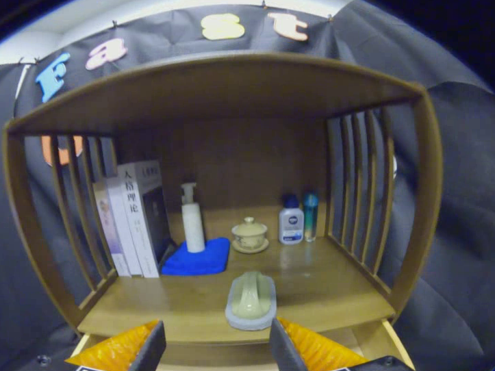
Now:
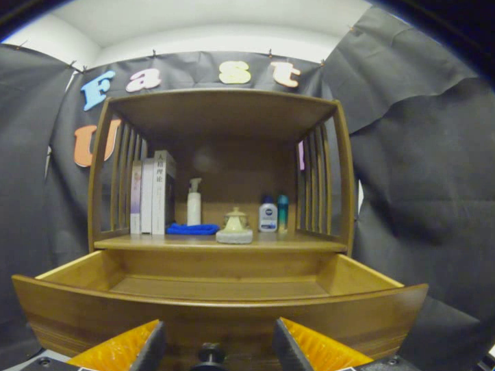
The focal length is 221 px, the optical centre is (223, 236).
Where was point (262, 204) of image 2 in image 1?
[283, 209]
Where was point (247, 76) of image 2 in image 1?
[240, 29]
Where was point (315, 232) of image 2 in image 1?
[356, 260]
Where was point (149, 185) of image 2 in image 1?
[123, 218]
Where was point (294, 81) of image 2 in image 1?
[301, 34]
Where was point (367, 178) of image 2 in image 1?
[404, 157]
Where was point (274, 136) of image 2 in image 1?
[295, 112]
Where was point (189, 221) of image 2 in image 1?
[190, 243]
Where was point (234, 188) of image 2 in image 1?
[244, 187]
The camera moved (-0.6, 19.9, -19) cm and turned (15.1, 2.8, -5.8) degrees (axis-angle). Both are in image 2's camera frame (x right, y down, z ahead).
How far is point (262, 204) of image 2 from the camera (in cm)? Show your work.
Same point in image 1: (283, 209)
Lens distortion: too large to triangulate
Depth by eye ≈ 71.6 cm
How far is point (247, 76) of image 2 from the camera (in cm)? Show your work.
Same point in image 1: (240, 29)
Lens distortion: too large to triangulate
Depth by eye ≈ 79.1 cm
